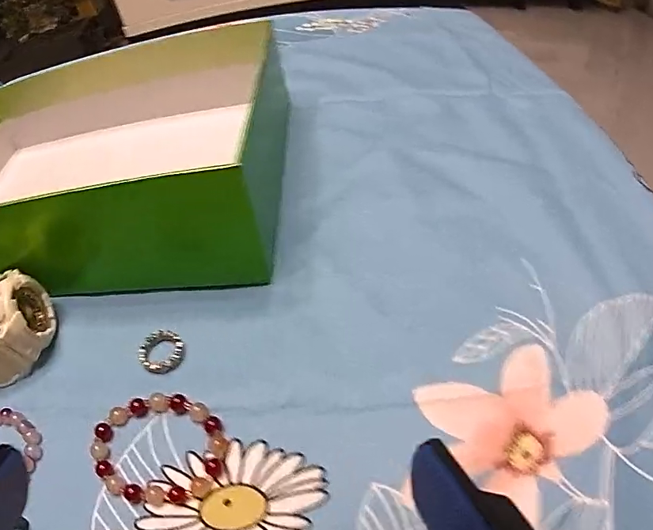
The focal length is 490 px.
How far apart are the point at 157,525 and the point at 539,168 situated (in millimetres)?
302

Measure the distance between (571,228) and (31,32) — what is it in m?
2.181

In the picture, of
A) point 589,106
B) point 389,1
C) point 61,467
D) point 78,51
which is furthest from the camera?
point 389,1

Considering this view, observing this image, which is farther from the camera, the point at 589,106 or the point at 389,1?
the point at 389,1

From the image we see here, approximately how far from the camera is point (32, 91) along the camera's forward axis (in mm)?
359

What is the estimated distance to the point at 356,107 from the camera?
1.216 feet

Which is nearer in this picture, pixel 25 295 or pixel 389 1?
pixel 25 295

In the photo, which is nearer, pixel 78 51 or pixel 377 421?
pixel 377 421

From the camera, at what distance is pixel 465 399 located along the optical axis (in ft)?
0.643

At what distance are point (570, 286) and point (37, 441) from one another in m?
0.277

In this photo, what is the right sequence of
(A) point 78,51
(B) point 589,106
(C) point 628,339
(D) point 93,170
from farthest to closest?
(A) point 78,51 → (B) point 589,106 → (D) point 93,170 → (C) point 628,339

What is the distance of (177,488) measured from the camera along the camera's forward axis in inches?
6.80

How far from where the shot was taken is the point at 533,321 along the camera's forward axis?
0.723ft

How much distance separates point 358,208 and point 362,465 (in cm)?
15.2

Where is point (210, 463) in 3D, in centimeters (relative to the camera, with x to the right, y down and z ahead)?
(-4.4, 7.9, 18.0)

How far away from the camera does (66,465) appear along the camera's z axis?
182mm

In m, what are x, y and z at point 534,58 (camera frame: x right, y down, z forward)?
(0.763, -0.723, 1.504)

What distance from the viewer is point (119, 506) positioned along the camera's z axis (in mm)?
170

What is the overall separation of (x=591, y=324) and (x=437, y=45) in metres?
0.342

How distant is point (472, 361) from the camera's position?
0.208 metres

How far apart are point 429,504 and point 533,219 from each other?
0.208 metres

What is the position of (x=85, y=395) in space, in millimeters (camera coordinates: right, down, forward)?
(-115, 63, 209)

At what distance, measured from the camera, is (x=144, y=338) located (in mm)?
231
